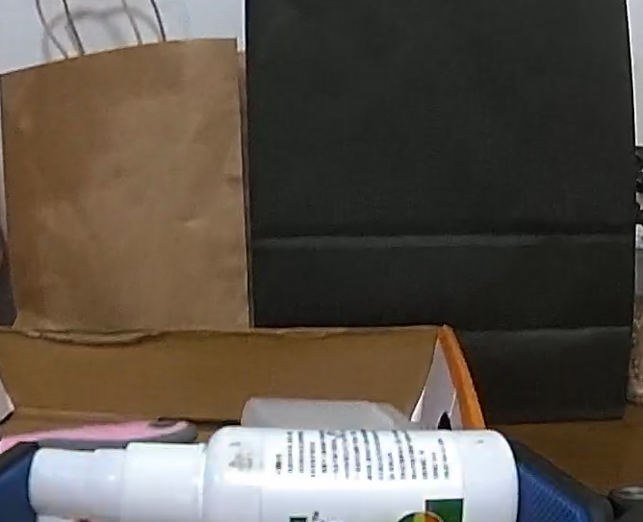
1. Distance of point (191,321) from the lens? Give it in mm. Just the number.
513
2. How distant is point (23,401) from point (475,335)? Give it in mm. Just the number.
325
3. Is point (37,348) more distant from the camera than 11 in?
Yes.
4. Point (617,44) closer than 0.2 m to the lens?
No.
